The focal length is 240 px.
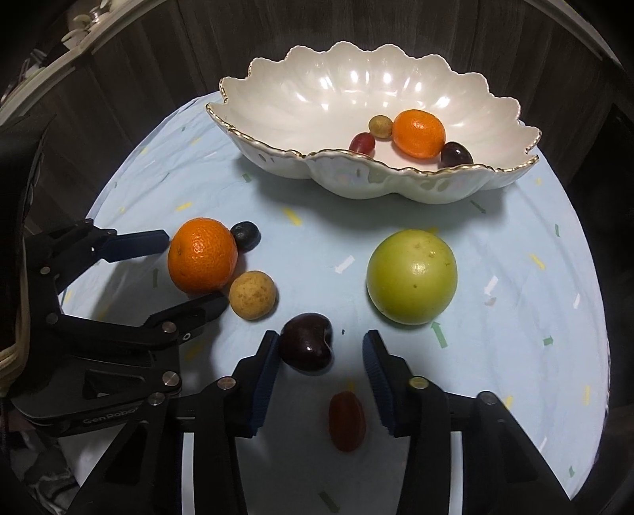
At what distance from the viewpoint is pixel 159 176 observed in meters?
0.206

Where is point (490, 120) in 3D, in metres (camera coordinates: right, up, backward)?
(0.171, 0.153, -0.165)

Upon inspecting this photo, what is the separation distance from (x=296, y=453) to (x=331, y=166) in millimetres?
143

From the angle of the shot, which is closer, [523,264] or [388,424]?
[388,424]

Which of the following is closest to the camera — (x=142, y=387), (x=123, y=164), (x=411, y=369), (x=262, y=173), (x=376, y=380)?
(x=142, y=387)

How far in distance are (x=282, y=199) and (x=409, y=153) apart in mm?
109

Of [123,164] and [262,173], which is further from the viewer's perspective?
[123,164]

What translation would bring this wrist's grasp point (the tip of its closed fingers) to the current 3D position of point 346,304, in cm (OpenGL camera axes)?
(1.3, 1.9, -0.8)

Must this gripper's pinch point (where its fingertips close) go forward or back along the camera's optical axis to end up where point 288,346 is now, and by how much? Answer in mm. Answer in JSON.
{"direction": "back", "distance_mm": 18}

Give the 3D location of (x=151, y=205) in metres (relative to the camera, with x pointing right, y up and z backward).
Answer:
(-0.162, 0.065, -0.187)

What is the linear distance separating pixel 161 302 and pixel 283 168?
12.1 cm

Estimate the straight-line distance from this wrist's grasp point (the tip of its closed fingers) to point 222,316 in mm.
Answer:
62

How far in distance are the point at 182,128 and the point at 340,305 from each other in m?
0.316

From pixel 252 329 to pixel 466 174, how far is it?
0.453 ft

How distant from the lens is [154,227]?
0.571ft

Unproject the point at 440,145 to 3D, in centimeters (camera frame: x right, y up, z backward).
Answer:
(9.5, 10.2, -15.8)

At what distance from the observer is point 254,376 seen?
0.083 m

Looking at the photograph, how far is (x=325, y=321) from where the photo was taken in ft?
0.393

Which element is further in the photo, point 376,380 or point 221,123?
point 221,123

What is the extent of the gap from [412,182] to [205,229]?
113 millimetres

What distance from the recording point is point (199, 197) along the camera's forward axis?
0.184m

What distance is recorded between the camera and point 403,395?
0.072 m

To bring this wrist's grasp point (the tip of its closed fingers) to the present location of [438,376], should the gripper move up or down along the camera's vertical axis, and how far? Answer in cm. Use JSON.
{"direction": "down", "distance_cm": 2.0}

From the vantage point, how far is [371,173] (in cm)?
10.3

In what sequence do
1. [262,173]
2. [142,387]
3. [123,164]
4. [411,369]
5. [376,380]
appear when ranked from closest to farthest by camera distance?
1. [142,387]
2. [376,380]
3. [411,369]
4. [262,173]
5. [123,164]

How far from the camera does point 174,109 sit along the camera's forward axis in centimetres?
46.7

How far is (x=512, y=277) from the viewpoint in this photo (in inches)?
5.13
